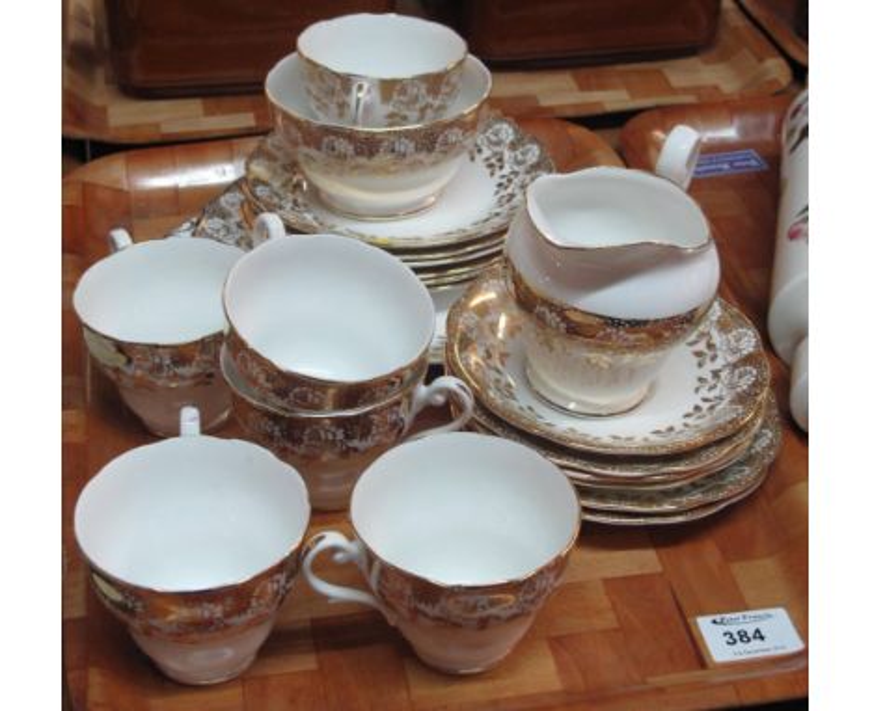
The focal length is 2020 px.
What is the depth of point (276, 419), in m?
0.767
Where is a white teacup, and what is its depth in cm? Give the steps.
Location: (455, 544)
Endpoints: (328, 596), (574, 496)
Apparent size = √((574 − 328)² + (596 − 496)²) = 266 px
Real size ≈ 10.0 cm
Depth = focal length × real size ÷ apparent size = 2020 × 10.0 ÷ 266 = 75.9 cm
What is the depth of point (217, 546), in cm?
76.7
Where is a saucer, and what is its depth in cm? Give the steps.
Location: (651, 427)
Endpoints: (446, 356), (759, 401)
Apparent size = √((759 − 446)² + (401 − 356)²) = 316 px
Real size ≈ 12.9 cm
Depth = focal length × real size ÷ apparent size = 2020 × 12.9 ÷ 316 = 82.5 cm
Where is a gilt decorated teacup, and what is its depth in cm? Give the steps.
Location: (194, 548)
Endpoints: (185, 408), (204, 682)
Apparent size = √((204 − 185)² + (682 − 408)²) = 275 px
Real size ≈ 10.2 cm
Depth = focal length × real size ÷ apparent size = 2020 × 10.2 ÷ 275 = 74.9 cm
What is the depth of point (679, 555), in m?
0.802
